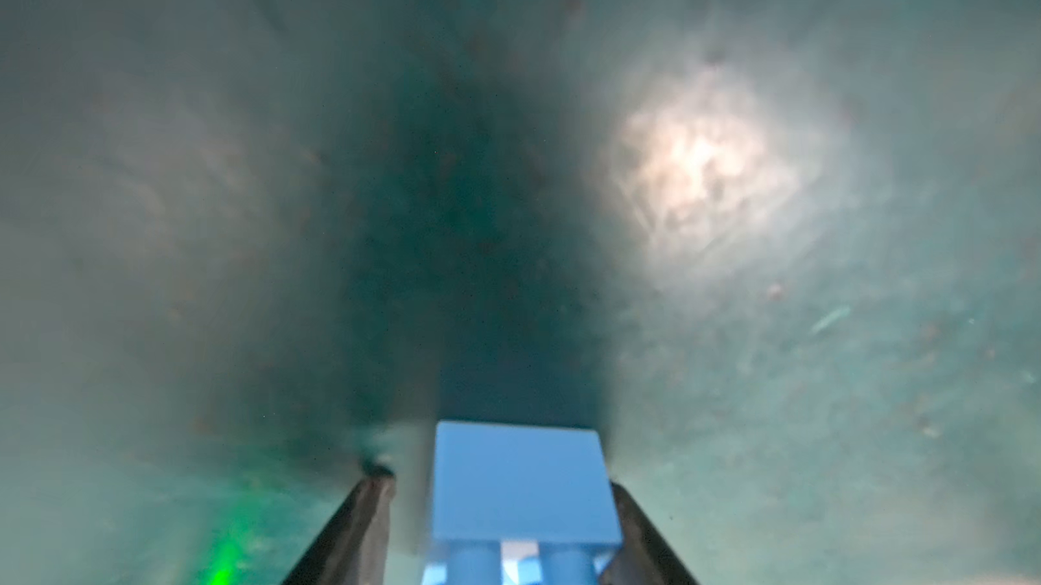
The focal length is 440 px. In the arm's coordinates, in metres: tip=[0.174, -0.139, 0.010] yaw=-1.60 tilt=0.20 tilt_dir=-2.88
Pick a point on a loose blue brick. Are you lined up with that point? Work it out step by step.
Loose blue brick: at (520, 482)
Spot straight below the gripper: (491, 490)
Error right in the image ≈ 0.004 m
Error up in the image ≈ 0.024 m
Image right, in the arm's axes = (cos(yaw), sin(yaw)) = (cos(-1.60), sin(-1.60)) = (-0.029, -1.000)
Image up, in the arm's axes = (-sin(yaw), cos(yaw)) = (1.000, -0.029)
Move = error right · image right + error up · image up = 0.004 · (-0.029, -1.000) + 0.024 · (1.000, -0.029) = (0.024, -0.005) m
New position = tip + move = (0.174, -0.139) + (0.024, -0.005) = (0.198, -0.144) m
Distance to move = √(0.024² + (-0.005)²) = 0.025 m
Lined up (within 0.02 m)? 0.025 ≥ 0.02, so no
